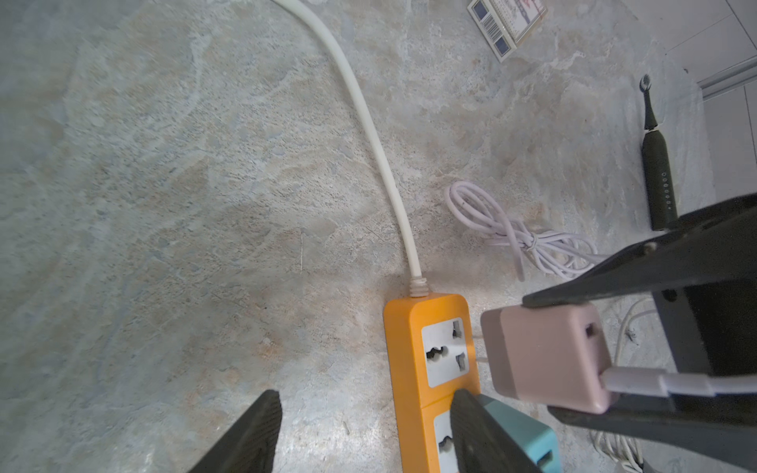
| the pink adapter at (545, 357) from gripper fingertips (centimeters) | 9.7 |
